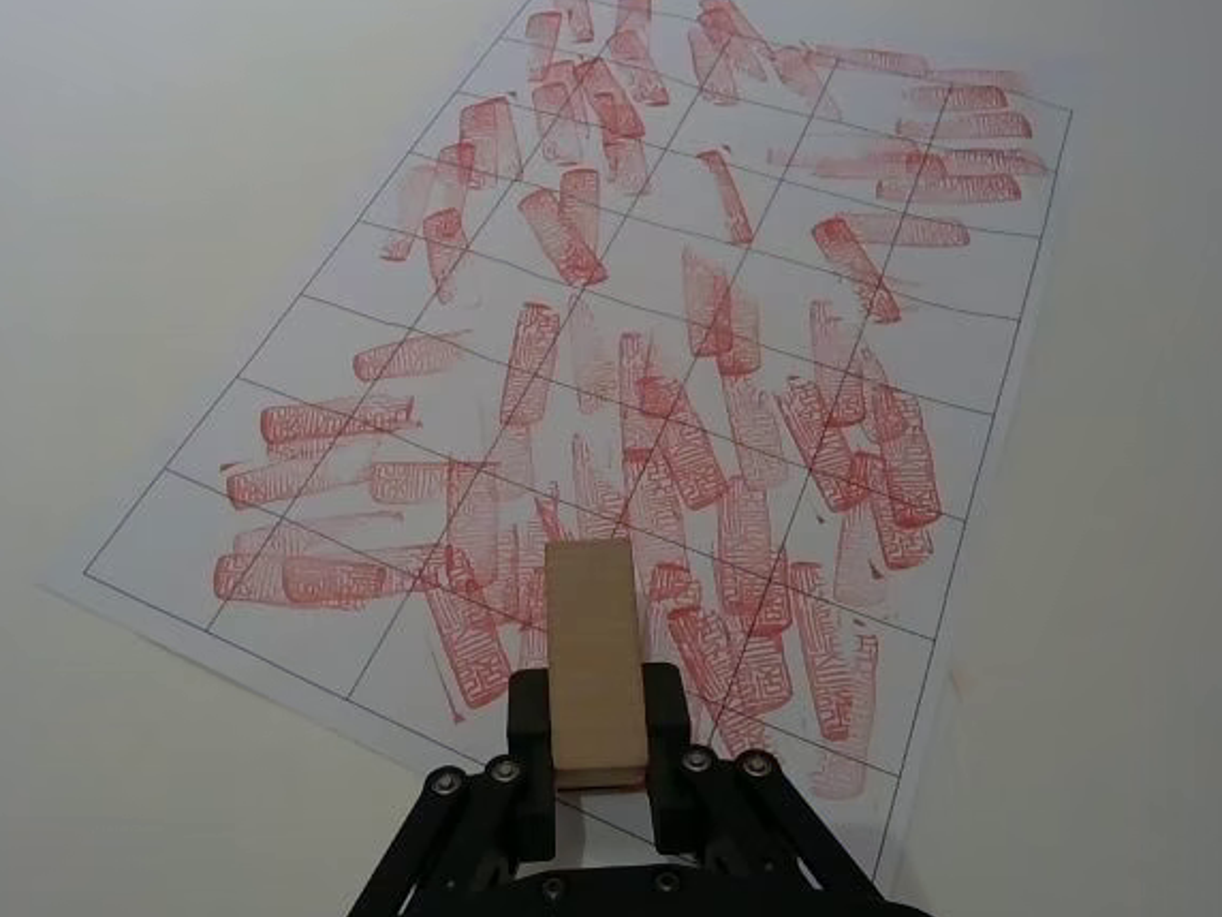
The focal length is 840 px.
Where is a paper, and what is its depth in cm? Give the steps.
Pixel: (684, 289)
Edge pixels: (277, 306), (981, 483)
Apparent size = √((981 - 277)² + (483 - 306)²) = 726 px
Real size ≈ 18.5 cm
Distance = focal length × real size / apparent size = 840 × 18.5 / 726 = 21.4 cm
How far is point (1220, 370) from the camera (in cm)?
20.5
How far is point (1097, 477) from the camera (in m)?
0.195
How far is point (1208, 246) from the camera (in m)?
0.221
